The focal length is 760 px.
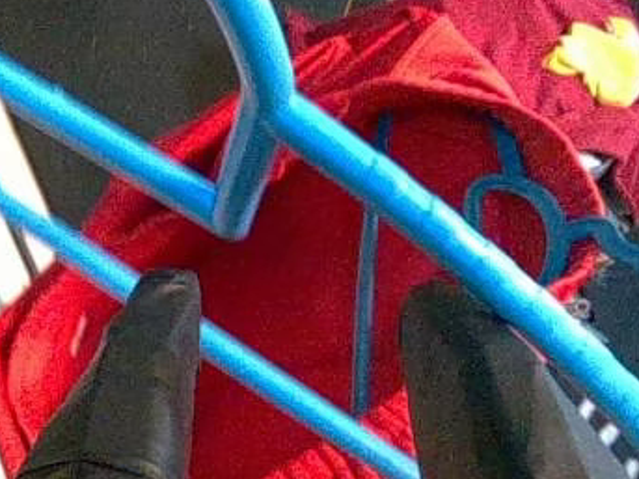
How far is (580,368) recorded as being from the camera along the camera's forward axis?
0.342 ft

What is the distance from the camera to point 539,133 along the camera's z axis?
0.846 ft

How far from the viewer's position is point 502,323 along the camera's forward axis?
9.1 cm

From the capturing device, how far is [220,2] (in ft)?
0.331

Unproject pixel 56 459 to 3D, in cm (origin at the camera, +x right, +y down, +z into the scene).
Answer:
(-2.4, 2.0, 6.8)

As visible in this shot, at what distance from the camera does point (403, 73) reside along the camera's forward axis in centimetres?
33.3

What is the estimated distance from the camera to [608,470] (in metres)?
0.073

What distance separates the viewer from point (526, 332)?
9.5cm

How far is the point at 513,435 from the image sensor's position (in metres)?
0.073

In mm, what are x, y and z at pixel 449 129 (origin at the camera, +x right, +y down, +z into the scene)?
(49, -42, 294)

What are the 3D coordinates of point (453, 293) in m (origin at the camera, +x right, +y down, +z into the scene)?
(0.017, 0.007, 0.097)

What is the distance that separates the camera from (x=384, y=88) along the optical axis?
0.300 m
